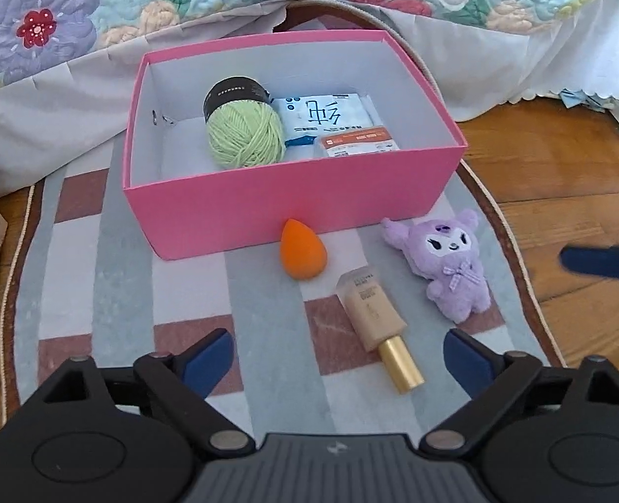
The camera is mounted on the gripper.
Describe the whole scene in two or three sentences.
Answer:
A pink box with a white interior sits on a patterned rug over a wooden floor, holding a ball of light green yarn and a couple of packets. In front of it lie an orange teardrop-shaped object, a beige bottle with a gold cap and a small purple plush toy. The dark gripper reaches in from the bottom, and a floral quilted fabric hangs at the top.
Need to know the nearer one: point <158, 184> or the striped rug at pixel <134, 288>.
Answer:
Point <158, 184>.
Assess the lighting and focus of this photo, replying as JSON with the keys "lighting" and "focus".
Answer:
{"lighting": "bright and fairly even", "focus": "slightly soft, but the main objects are easy to make out"}
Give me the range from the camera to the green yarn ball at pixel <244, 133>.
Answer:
0.333 m.
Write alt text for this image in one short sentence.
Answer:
A robot gripper faces a pink open box and several small items on a rug.
